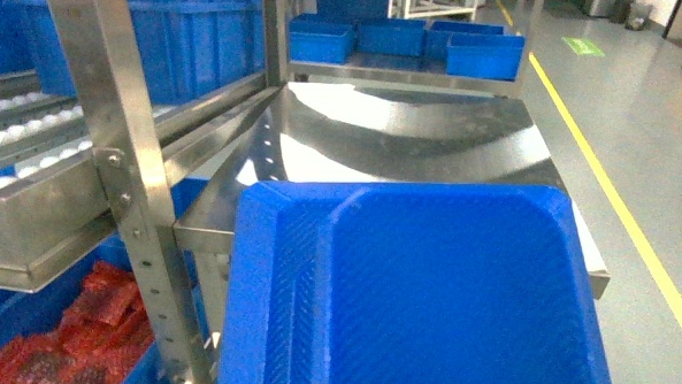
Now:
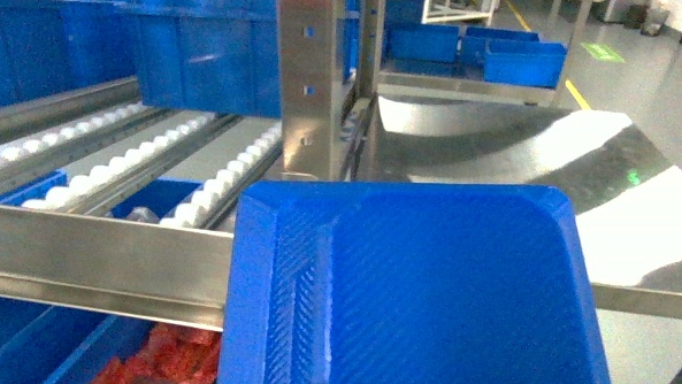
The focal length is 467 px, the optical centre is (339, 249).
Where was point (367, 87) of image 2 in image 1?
[276, 76]
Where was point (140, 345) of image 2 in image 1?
[52, 325]
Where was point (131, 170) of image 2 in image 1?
out of view
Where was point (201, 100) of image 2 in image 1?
hidden
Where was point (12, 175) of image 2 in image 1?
out of view
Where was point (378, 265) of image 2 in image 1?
moved
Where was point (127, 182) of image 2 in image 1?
out of view
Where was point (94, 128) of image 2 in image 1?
out of view
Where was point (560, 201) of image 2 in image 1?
on the gripper
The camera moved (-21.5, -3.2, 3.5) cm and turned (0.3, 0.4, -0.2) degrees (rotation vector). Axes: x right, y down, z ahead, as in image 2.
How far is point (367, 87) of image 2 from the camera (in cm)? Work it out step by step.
Match in image 1: (276, 76)
Lens distortion: small
With the camera's turn undone = (276, 76) rotated by (-0.3, -0.4, 0.2) degrees = (273, 78)
Shift in x = 273 - 367 = -94 px
Pixels from centre = 273 - 339 = -66 px
Depth = (focal length * move right - pixels from centre * move ahead) / shift = (467 * (-21.5) - (-66) * 3.5) / (-94) = (-10040.5 - (-231)) / (-94) = -9809.5 / (-94) = 104.4 cm
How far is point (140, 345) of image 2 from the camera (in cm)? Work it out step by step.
Match in image 1: (52, 325)
Lens distortion: small
With the camera's turn undone = (52, 325) rotated by (-0.3, -0.4, 0.2) degrees = (47, 327)
Shift in x = 47 - 140 = -93 px
Pixels from centre = 47 - 339 = -292 px
Depth = (focal length * move right - pixels from centre * move ahead) / shift = (467 * (-21.5) - (-292) * 3.5) / (-93) = (-10040.5 - (-1022)) / (-93) = -9018.5 / (-93) = 97.0 cm
